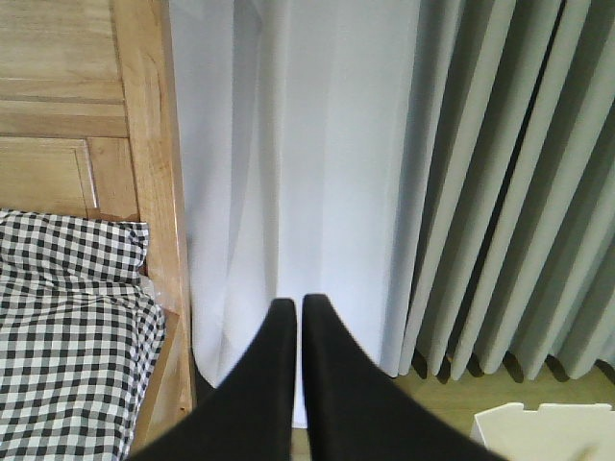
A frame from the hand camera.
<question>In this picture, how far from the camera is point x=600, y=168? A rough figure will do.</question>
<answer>104 centimeters</answer>
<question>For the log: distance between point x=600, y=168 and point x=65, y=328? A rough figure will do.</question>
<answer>108 centimeters</answer>
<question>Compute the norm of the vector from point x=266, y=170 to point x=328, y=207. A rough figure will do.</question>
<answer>15 centimeters</answer>
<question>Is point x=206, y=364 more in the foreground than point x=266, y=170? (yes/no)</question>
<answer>no</answer>
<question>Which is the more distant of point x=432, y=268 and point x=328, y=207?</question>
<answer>point x=432, y=268</answer>
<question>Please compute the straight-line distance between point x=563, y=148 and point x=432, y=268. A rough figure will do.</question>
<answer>37 centimeters</answer>
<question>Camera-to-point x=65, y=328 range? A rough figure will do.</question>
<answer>65 centimeters</answer>
